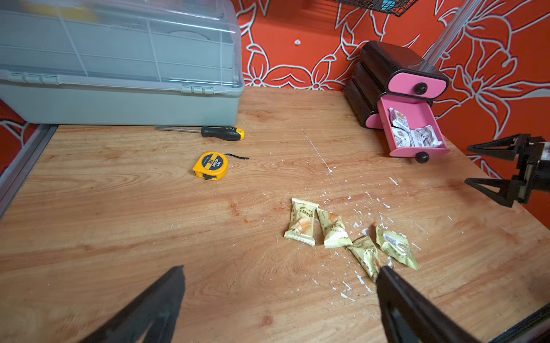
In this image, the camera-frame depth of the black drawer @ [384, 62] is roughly 0.544 metres.
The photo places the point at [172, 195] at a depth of 0.346 metres.
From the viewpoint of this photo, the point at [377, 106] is 0.568 metres away.
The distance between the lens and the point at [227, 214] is 0.343 metres.
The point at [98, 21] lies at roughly 0.282 metres from the camera.
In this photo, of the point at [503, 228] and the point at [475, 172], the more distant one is the point at [475, 172].
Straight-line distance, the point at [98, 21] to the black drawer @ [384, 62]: 0.627 metres.
